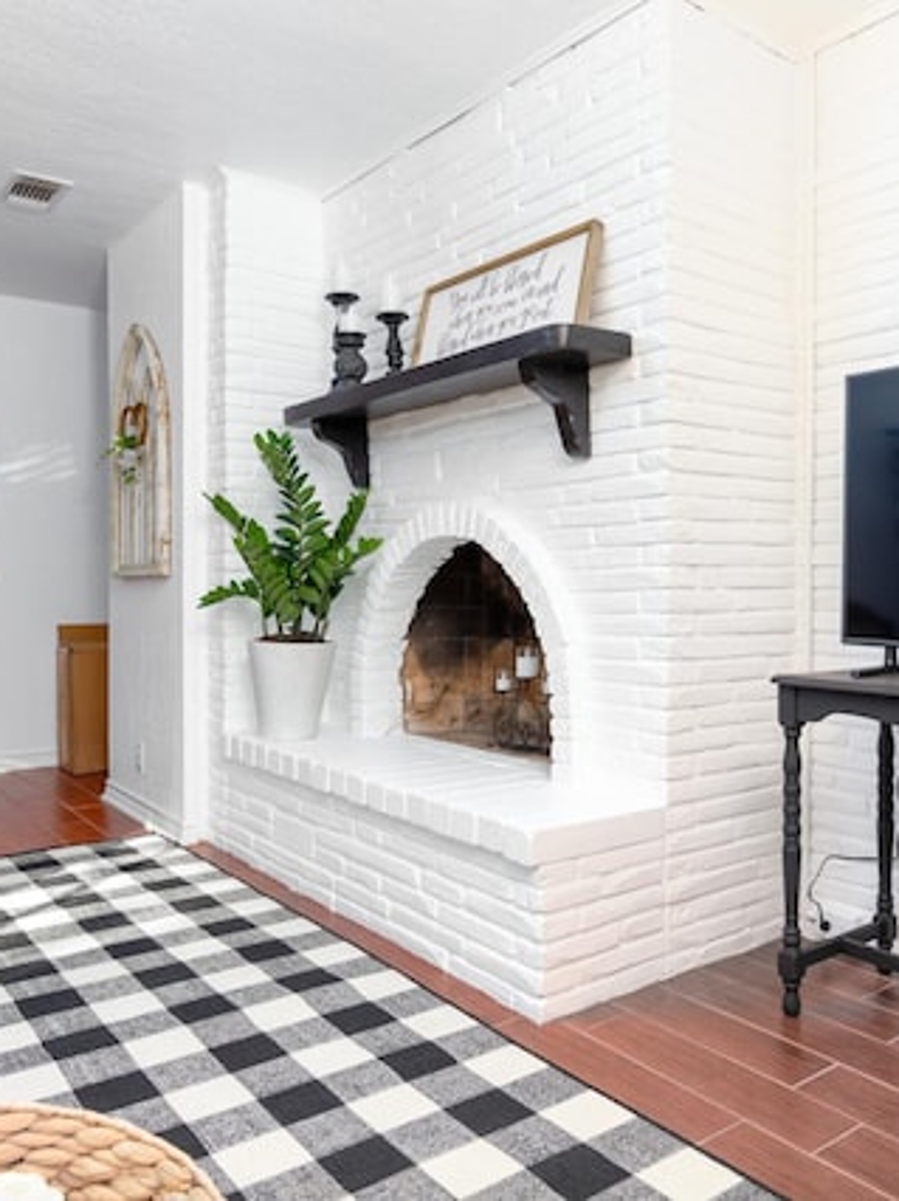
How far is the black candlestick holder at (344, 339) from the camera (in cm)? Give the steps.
Edge pixels: (343, 290), (350, 385)
Physical span ≈ 32.9 cm
Span in pixels = √((350 - 343)² + (385 - 290)²) = 95 px
Focal length ≈ 1040 px
Distance from the camera = focal length · physical span / span in pixels = 1040 · 32.9 / 95 = 360.2 cm
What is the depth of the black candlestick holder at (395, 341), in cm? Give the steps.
Edge pixels: (392, 310), (395, 373)
Physical span ≈ 20.9 cm
Span in pixels = √((395 - 392)² + (373 - 310)²) = 63 px
Distance from the camera = focal length · physical span / span in pixels = 1040 · 20.9 / 63 = 345.0 cm
